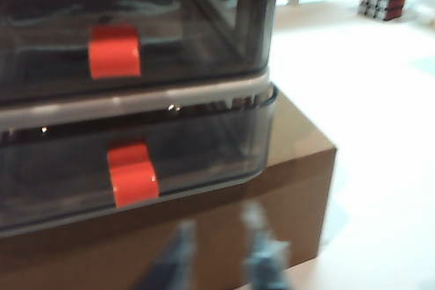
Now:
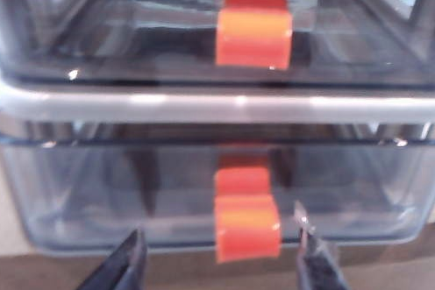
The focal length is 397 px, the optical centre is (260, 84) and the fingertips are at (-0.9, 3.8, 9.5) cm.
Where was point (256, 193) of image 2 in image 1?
[138, 161]
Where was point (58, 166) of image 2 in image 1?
out of view
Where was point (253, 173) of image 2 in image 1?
[135, 148]
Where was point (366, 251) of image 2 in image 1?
[232, 190]
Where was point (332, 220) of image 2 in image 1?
[203, 173]
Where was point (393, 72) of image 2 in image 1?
[223, 65]
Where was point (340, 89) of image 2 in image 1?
[188, 82]
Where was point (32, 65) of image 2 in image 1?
out of view
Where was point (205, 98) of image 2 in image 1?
[89, 102]
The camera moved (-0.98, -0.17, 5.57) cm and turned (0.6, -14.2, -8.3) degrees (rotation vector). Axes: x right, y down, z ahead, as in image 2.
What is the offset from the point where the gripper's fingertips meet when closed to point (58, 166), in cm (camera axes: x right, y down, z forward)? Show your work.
Match in image 1: out of view, so can't triangulate
Depth by eye ~ 11.9 cm
Right of the camera = (x - centre x) * depth / focal length = (58 - 260) * 11.9 / 397 = -6.1 cm
Down from the camera = (y - centre y) * depth / focal length = (166 - 84) * 11.9 / 397 = 2.5 cm
Offset = (right, down, depth) - fingertips = (-6.1, 2.5, 11.9) - (-0.9, 3.8, 9.5) = (-5.2, -1.3, 2.4) cm
Would closing now pinch that exact spot? no
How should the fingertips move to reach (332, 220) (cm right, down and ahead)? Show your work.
Match in image 1: (203, 173)
Lens distortion: small
Corrected for the turn = (203, 173) rotated by (-0.6, 14.2, 8.3) degrees = (289, 175)
Parallax in y = 175 - 220 = -45 px
Pixels from centre = 175 - 84 = 91 px
Depth = (focal length * move down - pixels from centre * move ahead) / parallax = (397 * (-0.17) - 91 * 5.57) / (-45) = (-67.49 - 506.87) / (-45) = -574.36 / (-45) = 12.8 cm
Right of the camera = (x - centre x) * depth / focal length = (332 - 260) * 12.8 / 397 = 2.3 cm
Down from the camera = (y - centre y) * depth / focal length = (220 - 84) * 12.8 / 397 = 4.4 cm
Offset = (right, down, depth) - fingertips = (2.3, 4.4, 12.8) - (-0.9, 3.8, 9.5) = (3.2, 0.6, 3.3) cm
Would closing now pinch that exact spot? no
